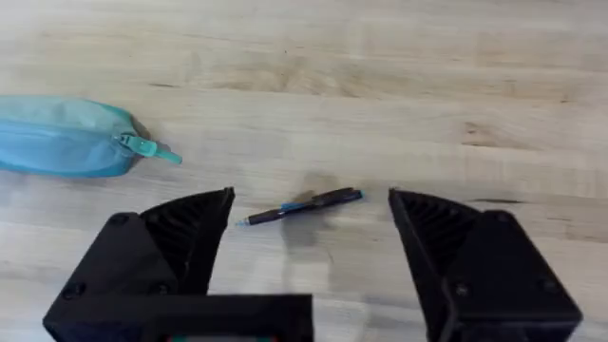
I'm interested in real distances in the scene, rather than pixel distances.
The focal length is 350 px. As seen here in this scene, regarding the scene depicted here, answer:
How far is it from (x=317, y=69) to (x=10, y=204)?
1.326ft

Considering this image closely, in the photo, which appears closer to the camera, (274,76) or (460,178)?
(460,178)

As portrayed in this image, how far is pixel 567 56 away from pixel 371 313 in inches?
13.94

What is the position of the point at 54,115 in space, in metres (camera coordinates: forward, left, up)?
(0.361, 0.264, 0.052)

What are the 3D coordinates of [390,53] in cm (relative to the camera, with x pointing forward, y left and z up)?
(40.1, -9.5, 12.9)

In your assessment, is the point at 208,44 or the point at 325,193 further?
the point at 208,44

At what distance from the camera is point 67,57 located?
43.6cm

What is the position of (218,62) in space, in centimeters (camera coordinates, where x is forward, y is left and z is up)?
(41.9, 10.9, 12.5)

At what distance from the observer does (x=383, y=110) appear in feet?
1.29

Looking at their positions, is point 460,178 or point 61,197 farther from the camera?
point 61,197

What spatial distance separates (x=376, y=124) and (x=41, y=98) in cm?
36.7

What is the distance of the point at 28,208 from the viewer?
418mm

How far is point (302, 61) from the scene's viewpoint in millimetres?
410

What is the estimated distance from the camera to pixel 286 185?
395 millimetres

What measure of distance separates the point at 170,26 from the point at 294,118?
19.7cm

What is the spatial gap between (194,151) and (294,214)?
0.14 metres

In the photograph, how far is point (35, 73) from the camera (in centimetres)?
43.7

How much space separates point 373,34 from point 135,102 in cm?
29.7

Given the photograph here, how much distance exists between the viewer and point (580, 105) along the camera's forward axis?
37.6 cm

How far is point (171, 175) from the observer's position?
0.41 meters

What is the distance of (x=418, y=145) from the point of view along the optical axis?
38.7cm
